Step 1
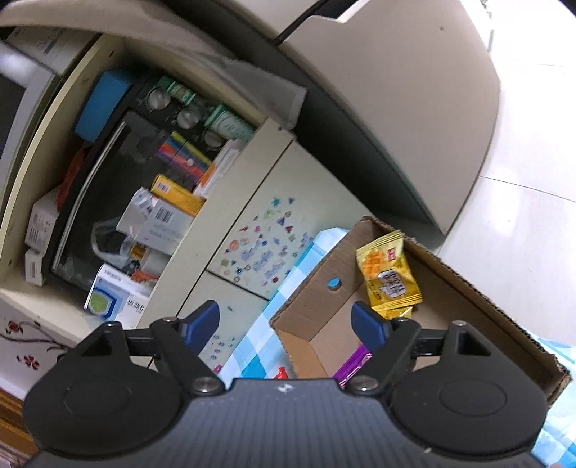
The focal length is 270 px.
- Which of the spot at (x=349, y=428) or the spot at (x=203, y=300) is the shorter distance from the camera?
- The spot at (x=349, y=428) is the nearer one.
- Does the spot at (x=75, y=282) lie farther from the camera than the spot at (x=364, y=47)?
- Yep
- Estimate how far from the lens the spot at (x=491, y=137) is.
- The spot at (x=491, y=137) sits about 53.6 centimeters away.
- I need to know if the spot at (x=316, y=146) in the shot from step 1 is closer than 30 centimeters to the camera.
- Nope
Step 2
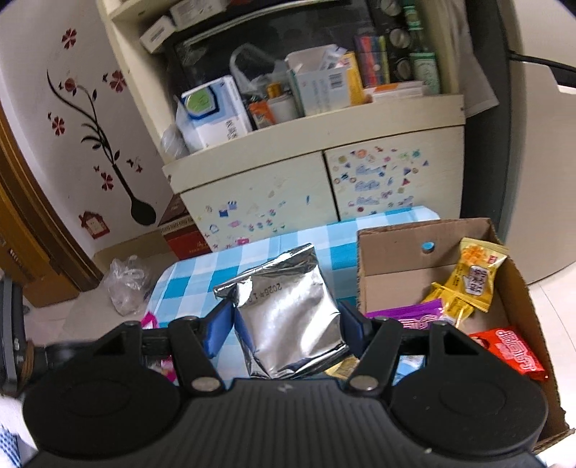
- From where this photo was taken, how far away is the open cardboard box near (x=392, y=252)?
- I'd say 32.6 centimeters.
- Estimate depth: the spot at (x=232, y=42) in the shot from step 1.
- Maybe 34.6 centimeters.
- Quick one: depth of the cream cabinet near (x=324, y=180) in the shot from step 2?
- I'd say 43.3 centimeters.
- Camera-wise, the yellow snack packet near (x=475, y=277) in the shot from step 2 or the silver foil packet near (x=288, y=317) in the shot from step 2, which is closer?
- That would be the silver foil packet.
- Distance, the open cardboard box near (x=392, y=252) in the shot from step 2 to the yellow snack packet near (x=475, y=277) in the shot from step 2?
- It comes to 11.4 centimeters.
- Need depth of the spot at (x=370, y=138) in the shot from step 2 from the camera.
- The depth is 38.3 centimeters.
